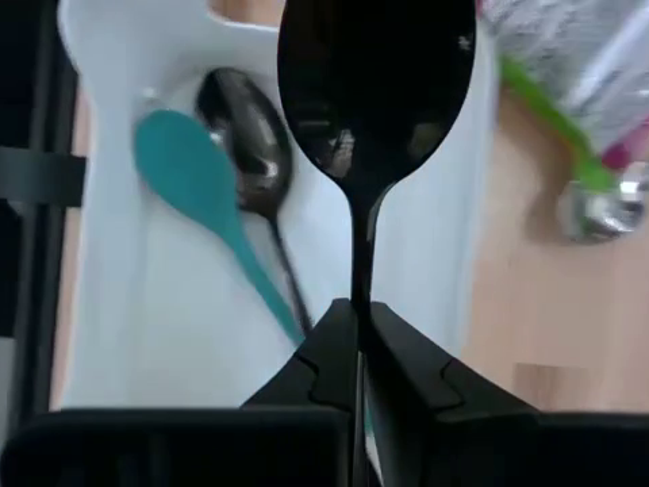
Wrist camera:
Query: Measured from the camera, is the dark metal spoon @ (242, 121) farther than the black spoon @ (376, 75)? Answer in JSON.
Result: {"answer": true}
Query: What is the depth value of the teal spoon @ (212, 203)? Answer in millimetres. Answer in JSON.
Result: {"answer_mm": 204}
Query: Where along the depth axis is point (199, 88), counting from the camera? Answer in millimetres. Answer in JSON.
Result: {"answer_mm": 200}
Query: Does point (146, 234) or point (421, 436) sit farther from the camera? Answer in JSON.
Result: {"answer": "point (146, 234)"}
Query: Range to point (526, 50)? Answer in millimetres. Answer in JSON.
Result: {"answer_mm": 187}
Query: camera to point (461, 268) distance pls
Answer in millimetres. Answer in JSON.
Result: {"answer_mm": 220}
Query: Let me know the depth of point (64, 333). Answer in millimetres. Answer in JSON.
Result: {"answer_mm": 217}
